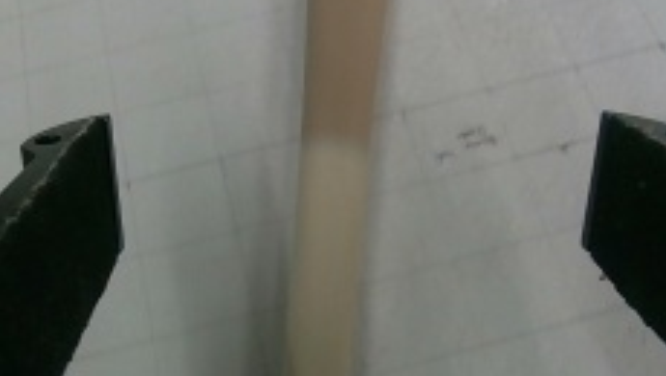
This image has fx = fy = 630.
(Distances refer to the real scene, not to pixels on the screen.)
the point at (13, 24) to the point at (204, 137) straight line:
3 inches
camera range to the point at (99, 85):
6 inches
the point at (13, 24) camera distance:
7 inches
